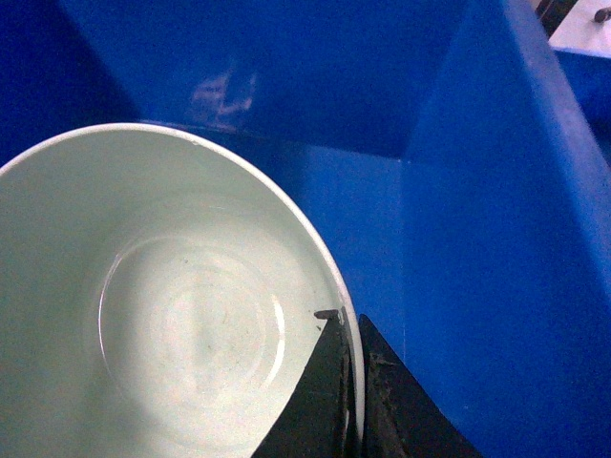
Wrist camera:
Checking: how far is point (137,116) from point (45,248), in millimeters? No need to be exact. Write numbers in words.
two hundred eighty-two millimetres
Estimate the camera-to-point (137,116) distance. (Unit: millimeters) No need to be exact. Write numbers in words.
three hundred sixty-two millimetres
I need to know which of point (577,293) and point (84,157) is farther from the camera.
point (577,293)
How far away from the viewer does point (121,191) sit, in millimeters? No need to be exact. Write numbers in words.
one hundred sixteen millimetres
